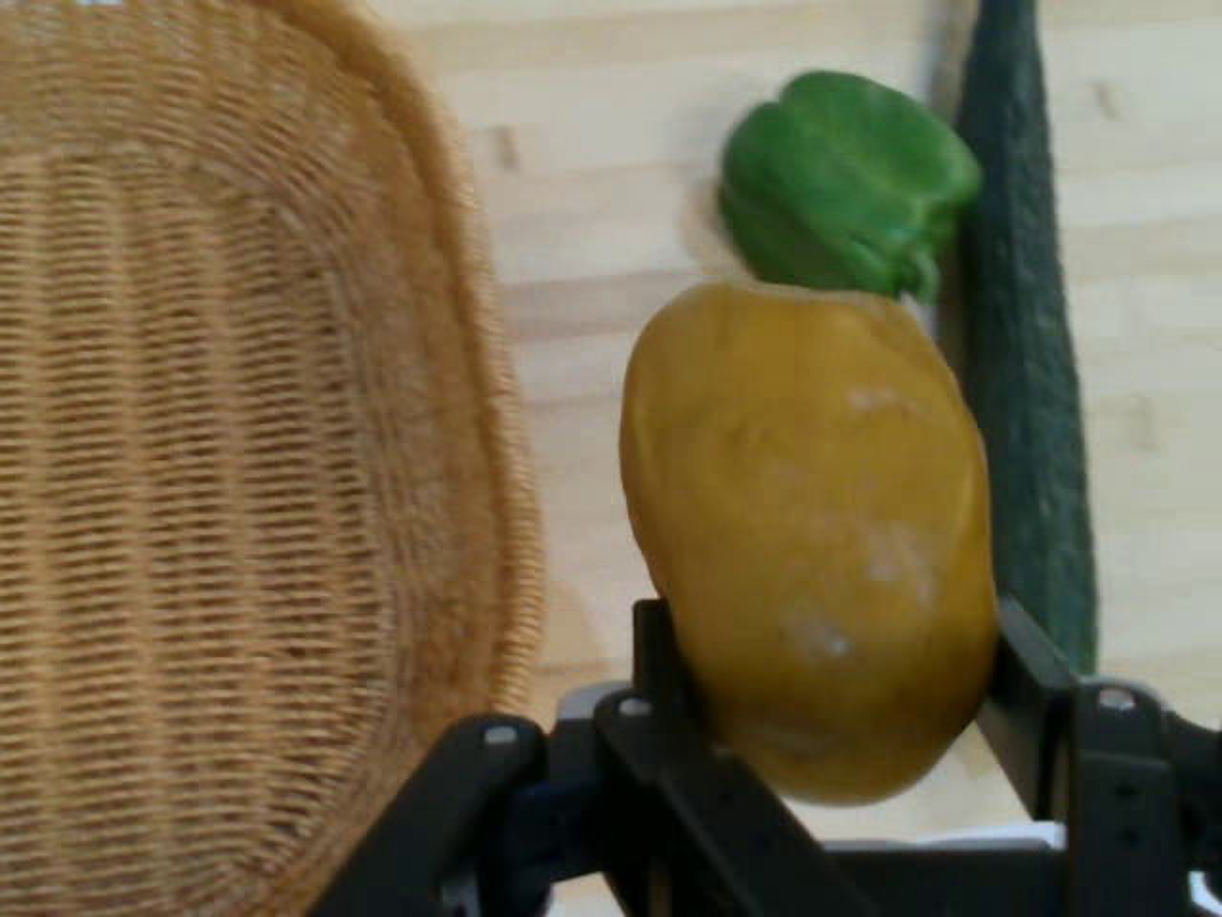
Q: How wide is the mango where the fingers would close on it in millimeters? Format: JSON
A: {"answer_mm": 49}
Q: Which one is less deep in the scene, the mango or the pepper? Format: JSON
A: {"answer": "mango"}
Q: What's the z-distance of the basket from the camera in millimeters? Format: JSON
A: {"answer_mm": 377}
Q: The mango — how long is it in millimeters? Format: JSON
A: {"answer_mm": 75}
